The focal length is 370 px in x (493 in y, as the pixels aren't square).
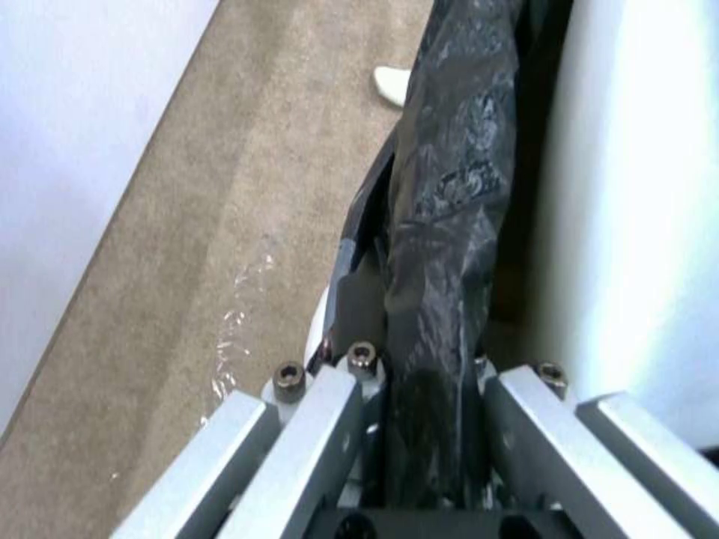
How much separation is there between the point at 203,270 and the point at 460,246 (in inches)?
19.97

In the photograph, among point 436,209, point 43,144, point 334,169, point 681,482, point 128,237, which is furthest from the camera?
point 334,169

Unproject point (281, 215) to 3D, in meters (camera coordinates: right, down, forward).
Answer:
(-0.125, -0.064, 0.597)

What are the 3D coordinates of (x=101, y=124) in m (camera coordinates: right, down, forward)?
(-0.329, -0.137, 0.464)

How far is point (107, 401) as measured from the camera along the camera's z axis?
1.463 ft

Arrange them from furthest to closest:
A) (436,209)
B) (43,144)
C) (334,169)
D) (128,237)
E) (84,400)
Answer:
(334,169) > (128,237) > (84,400) > (43,144) > (436,209)

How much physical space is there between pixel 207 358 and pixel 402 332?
18.04 inches

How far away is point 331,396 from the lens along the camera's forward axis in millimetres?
81

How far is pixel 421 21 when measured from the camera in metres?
0.880

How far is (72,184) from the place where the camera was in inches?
17.08

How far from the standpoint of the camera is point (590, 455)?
0.213ft

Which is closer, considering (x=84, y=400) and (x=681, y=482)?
(x=681, y=482)

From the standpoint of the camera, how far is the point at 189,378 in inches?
18.77

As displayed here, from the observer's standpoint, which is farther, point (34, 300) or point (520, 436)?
point (34, 300)

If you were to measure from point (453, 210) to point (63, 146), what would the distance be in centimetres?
48.4

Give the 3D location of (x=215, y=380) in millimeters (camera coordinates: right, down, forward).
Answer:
(-190, 111, 483)

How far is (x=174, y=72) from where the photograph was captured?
0.618m

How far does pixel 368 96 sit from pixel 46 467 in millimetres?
658

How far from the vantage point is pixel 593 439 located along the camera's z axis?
0.068 metres

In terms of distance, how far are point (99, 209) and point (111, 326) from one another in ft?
0.393

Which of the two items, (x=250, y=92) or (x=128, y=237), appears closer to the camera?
(x=128, y=237)

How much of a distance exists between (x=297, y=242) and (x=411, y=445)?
51.4cm

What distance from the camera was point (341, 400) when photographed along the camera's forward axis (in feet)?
0.262
